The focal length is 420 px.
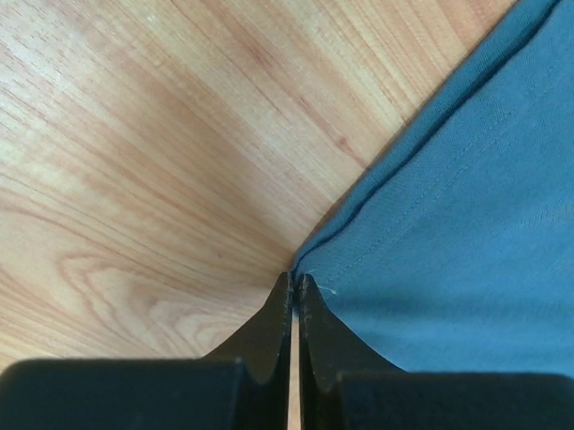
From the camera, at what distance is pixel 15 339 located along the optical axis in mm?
130

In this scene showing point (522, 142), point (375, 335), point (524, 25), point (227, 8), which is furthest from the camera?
point (375, 335)

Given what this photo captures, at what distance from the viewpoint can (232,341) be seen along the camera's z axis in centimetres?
8.9

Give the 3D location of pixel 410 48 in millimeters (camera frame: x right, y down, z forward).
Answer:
(38, -51, 128)

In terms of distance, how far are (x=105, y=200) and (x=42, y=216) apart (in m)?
0.017

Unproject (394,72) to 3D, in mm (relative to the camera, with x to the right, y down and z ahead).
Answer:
(33, -44, 130)

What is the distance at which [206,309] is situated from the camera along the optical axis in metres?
0.146

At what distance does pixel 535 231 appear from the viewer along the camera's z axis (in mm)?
177

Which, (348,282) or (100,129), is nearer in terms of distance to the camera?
(100,129)

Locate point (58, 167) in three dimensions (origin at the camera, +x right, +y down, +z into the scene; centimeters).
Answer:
(-6.1, -1.3, 11.4)

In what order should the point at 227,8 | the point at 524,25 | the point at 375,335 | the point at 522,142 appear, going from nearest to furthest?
the point at 227,8
the point at 524,25
the point at 522,142
the point at 375,335

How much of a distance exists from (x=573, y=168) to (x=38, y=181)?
19.2cm

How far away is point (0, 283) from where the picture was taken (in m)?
0.122

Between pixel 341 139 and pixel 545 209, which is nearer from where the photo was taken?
pixel 341 139

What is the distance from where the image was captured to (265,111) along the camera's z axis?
12.4cm

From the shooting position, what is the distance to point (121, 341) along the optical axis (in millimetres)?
142

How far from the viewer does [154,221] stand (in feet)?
0.419

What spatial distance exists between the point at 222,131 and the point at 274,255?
0.047 metres

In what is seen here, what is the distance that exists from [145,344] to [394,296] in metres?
0.098

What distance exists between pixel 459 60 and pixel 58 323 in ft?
0.506

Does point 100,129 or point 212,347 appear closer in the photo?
point 100,129

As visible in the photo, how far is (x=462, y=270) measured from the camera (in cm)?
17.6

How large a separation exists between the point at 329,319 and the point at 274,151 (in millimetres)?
55
